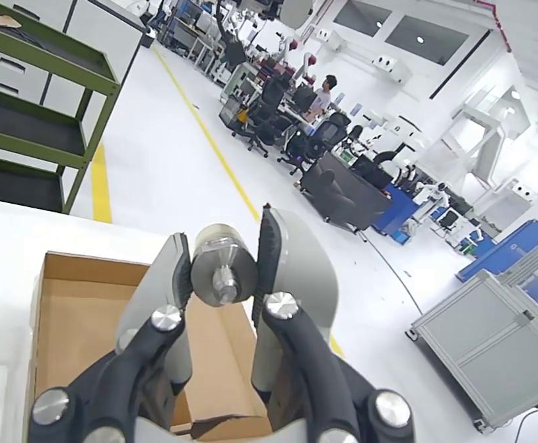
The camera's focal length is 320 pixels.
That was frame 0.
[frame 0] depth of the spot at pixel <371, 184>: 3.76 meters.
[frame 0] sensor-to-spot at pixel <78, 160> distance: 1.13 meters.
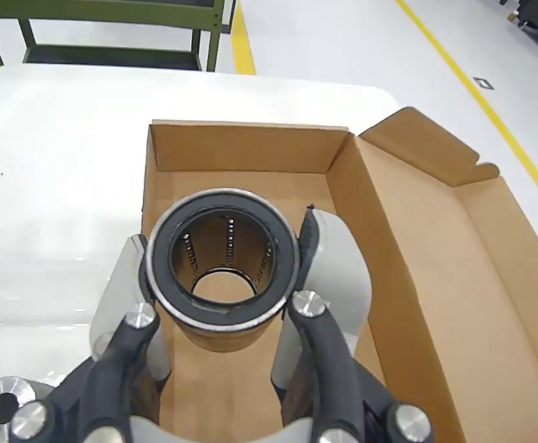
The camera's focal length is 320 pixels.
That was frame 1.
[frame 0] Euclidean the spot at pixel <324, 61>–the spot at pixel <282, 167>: 3.83 meters.
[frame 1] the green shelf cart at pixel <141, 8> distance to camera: 0.81 meters.
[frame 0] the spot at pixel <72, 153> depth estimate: 1.16 meters.
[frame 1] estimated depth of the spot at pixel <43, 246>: 0.28 meters.
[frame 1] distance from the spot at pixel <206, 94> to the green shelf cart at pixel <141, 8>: 0.60 meters.
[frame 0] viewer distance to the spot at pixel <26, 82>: 1.54 meters.
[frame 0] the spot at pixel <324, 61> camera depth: 6.98 meters.
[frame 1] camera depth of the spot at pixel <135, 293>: 0.09 meters.
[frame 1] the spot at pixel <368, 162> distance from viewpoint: 0.33 meters.
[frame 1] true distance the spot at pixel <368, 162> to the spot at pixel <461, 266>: 0.14 meters.
